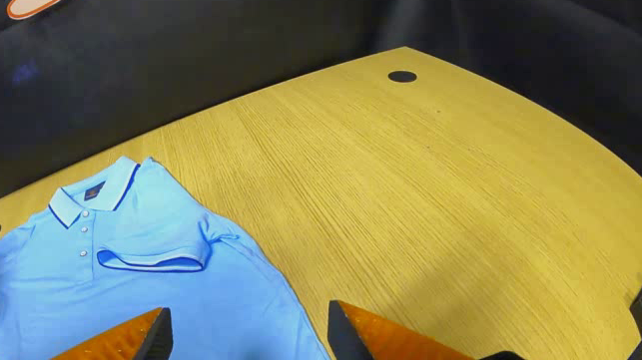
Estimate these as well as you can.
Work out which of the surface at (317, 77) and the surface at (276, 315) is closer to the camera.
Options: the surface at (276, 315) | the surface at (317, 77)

the surface at (276, 315)

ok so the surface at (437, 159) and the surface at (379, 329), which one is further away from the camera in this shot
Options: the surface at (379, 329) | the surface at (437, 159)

the surface at (437, 159)

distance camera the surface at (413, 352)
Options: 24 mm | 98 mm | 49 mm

98 mm

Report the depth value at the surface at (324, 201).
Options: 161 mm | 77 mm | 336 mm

336 mm

